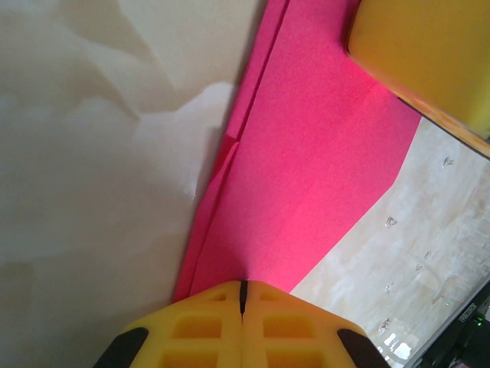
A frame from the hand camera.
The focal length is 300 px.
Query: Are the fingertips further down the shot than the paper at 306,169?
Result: Yes
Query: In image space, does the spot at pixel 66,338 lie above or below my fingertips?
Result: Below
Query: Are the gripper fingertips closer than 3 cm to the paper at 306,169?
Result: No
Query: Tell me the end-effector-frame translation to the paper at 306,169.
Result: Right by 2.0 cm, up by 3.6 cm and forward by 1.6 cm
